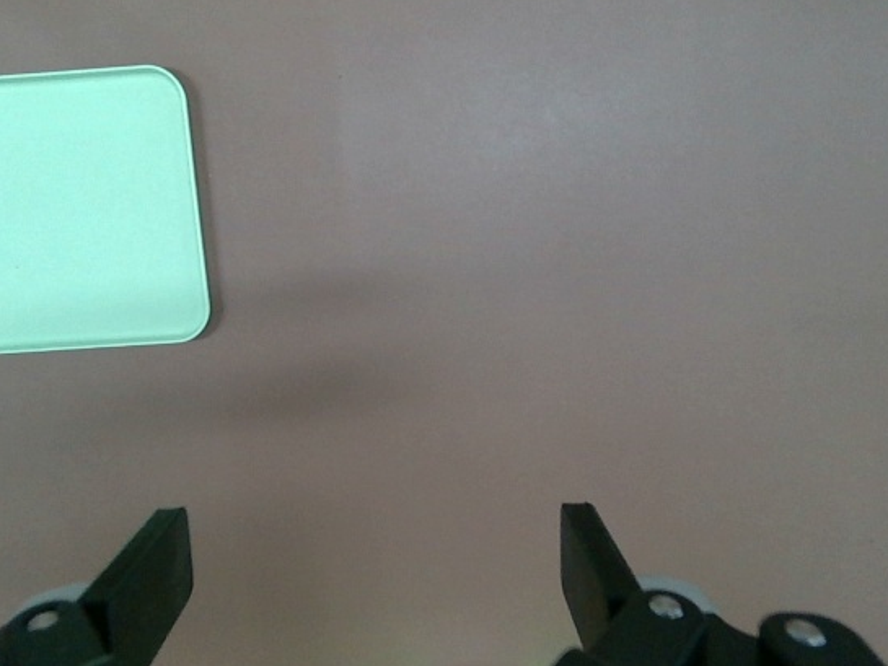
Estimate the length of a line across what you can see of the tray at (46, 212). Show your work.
Physical size ≈ 26.7 cm
Opposite edges: (35, 73), (52, 348)
Size in pixels = √((52 - 35)² + (348 - 73)²) = 276 px
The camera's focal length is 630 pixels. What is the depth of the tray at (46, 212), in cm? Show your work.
Distance = focal length · physical size / size in pixels = 630 · 26.7 / 276 = 60.9 cm
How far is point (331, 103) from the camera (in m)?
0.596
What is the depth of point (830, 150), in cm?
59.6
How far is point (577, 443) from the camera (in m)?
0.643
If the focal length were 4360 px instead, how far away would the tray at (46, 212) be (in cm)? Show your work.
Distance = focal length · physical size / size in pixels = 4360 · 26.7 / 276 = 421.8 cm
